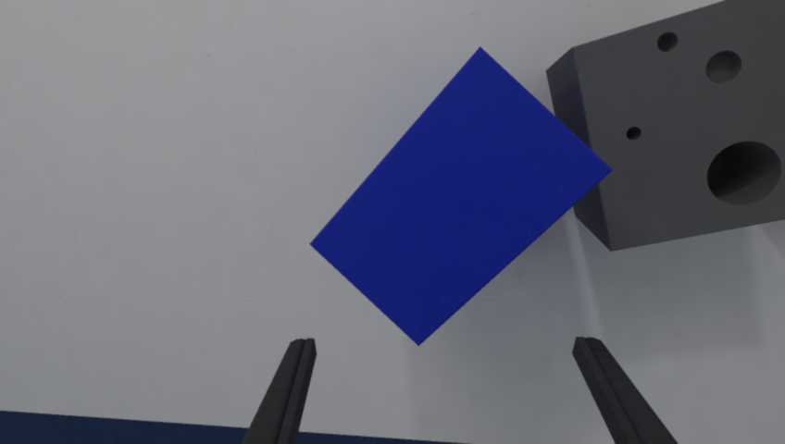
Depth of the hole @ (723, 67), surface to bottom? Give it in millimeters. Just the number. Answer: 6
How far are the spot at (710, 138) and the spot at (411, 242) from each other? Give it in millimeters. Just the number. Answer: 126
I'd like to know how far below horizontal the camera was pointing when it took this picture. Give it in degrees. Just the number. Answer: 72
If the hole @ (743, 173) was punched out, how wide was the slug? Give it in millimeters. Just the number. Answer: 25
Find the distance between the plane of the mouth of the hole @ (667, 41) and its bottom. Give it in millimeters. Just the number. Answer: 6
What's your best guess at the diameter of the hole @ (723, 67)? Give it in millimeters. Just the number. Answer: 12
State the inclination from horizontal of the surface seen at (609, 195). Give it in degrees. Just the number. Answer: 0
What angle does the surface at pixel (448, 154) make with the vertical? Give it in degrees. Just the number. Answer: 90
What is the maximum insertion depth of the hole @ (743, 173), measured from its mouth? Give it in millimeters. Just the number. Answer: 41
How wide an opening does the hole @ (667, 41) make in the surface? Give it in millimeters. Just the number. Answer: 7
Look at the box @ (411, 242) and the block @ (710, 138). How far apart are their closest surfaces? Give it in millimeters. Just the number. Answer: 7
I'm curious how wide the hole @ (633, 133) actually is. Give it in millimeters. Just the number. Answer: 5
